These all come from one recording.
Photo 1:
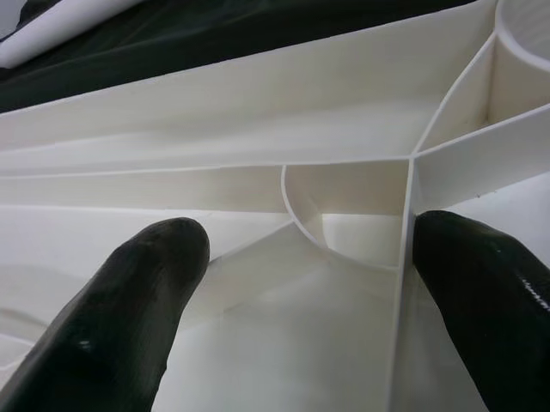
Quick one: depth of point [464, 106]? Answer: 111 millimetres
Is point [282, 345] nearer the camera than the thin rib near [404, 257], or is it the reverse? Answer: the thin rib near [404, 257]
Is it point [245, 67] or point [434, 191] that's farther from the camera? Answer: point [245, 67]
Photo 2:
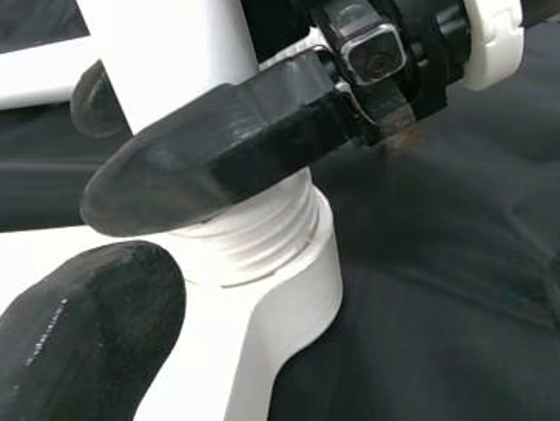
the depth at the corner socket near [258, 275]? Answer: 173 millimetres
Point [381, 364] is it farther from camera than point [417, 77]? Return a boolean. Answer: true
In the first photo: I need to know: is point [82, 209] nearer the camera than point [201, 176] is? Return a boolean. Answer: false
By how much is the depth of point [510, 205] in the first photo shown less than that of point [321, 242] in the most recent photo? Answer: 74 millimetres
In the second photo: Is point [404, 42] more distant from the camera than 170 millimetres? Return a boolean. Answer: false
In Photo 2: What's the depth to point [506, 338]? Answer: 177 millimetres
